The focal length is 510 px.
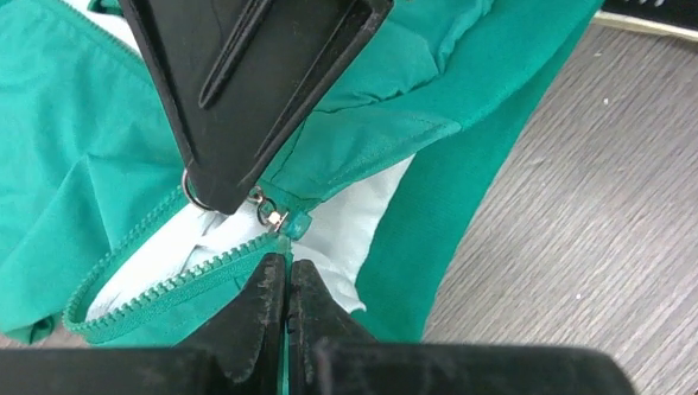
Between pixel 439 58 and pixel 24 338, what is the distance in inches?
10.25

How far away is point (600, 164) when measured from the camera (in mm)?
252

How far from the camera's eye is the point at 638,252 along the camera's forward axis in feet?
0.80

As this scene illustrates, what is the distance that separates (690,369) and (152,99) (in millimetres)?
282

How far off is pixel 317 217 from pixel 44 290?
0.14 metres

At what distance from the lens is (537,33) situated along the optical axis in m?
0.22

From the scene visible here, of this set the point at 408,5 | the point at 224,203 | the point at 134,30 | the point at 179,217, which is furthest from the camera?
the point at 408,5

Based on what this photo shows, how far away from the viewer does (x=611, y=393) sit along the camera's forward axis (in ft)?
0.11

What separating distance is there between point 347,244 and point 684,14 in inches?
7.09

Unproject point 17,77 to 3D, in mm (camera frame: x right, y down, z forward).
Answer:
(-190, -69, 274)

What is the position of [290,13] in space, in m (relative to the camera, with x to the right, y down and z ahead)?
(-0.014, -0.044, 0.123)

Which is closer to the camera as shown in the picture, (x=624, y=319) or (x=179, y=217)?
(x=179, y=217)

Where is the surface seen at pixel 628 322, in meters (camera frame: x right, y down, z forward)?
(0.124, 0.056, 0.240)

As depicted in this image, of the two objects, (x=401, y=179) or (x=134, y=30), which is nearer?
(x=134, y=30)

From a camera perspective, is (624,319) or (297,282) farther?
(624,319)

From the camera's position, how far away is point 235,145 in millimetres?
141

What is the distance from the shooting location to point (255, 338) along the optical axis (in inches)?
3.29

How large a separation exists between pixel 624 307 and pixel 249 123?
7.67 inches

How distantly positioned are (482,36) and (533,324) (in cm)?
13.4

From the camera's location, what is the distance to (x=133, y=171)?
233 mm

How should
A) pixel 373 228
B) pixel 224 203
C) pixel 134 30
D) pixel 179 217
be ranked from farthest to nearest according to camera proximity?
1. pixel 373 228
2. pixel 179 217
3. pixel 224 203
4. pixel 134 30

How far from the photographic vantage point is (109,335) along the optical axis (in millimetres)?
182

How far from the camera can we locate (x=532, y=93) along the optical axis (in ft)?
0.84
